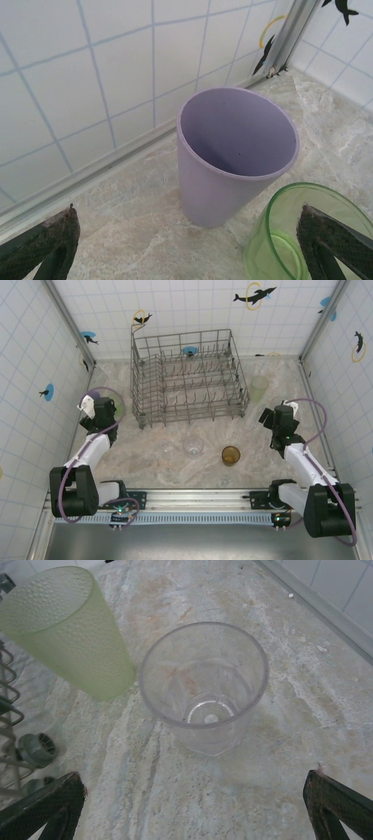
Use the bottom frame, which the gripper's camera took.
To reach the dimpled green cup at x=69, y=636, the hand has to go left.
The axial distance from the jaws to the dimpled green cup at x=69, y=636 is 3.8 inches.
